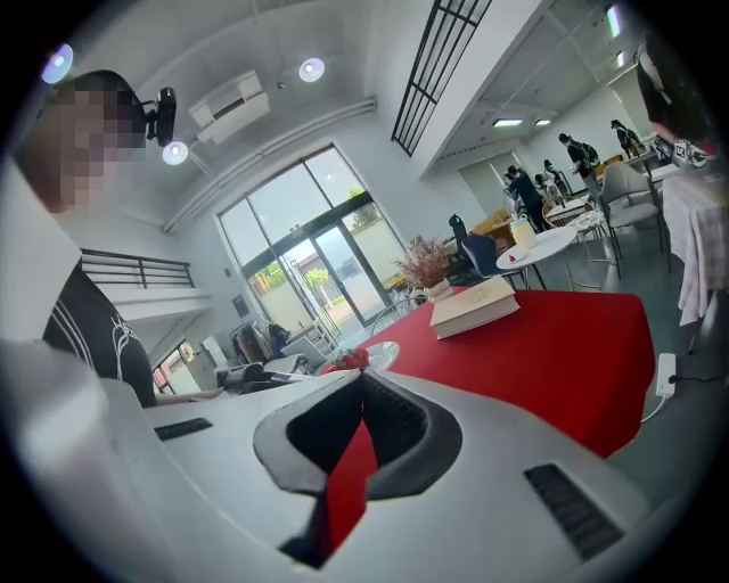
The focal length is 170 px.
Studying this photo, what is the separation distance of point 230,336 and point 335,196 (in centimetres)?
382.8

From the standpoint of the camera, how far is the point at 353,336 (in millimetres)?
3678

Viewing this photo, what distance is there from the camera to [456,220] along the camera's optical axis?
2.270 meters

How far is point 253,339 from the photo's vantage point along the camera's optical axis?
2.908 m

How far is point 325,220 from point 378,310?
7.687 feet

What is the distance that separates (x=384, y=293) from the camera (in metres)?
3.750

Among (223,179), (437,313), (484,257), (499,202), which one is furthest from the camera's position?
(499,202)

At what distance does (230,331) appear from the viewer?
3.173 m

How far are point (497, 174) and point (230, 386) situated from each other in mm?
6337

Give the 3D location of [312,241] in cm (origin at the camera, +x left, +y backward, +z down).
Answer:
(114.8, -366.9, -104.3)

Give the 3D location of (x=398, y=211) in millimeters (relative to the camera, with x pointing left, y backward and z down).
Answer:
(-734, -3514, -1687)

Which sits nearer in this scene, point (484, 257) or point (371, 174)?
point (484, 257)

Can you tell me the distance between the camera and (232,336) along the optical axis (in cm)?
292.4

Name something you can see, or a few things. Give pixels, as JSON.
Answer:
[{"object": "plate", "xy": [381, 354]}]

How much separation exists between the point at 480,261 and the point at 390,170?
328.3cm

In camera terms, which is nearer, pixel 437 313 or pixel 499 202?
pixel 437 313

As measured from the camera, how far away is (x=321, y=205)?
11.986 ft

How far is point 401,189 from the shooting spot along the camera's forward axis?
350.6 centimetres
